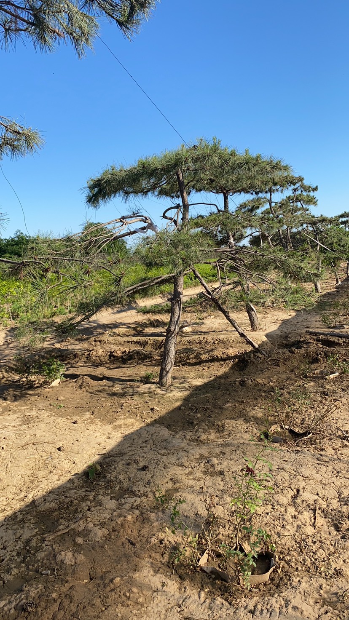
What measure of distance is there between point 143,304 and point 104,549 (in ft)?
30.3

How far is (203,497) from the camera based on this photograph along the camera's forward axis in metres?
2.59

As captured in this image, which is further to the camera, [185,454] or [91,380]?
[91,380]

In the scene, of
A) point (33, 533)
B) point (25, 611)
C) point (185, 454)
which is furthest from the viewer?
point (185, 454)

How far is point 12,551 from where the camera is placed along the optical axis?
7.63 ft

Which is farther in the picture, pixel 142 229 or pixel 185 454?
pixel 142 229

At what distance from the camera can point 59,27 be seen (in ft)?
11.8

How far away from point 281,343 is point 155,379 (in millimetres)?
2576

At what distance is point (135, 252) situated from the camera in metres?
4.23

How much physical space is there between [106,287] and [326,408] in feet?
9.69

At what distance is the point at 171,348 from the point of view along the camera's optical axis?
5.45 m

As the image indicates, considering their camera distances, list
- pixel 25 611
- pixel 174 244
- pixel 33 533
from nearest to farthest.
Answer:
pixel 25 611
pixel 33 533
pixel 174 244

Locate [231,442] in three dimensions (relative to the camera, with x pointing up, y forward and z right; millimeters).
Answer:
(-1289, 3535, 557)

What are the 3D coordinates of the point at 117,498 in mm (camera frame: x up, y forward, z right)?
(-1460, 2801, -441)

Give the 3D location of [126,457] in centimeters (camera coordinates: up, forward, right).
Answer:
(-142, 349, -46)

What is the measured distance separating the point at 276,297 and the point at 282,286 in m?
0.19

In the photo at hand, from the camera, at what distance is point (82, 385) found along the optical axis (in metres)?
5.83

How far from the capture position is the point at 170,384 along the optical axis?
5504 mm

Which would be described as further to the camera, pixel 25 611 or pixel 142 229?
pixel 142 229

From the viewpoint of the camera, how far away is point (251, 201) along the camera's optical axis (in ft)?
34.4

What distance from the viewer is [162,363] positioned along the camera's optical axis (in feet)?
18.1

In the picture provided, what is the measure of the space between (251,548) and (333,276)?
1677 centimetres

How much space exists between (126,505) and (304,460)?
148 centimetres
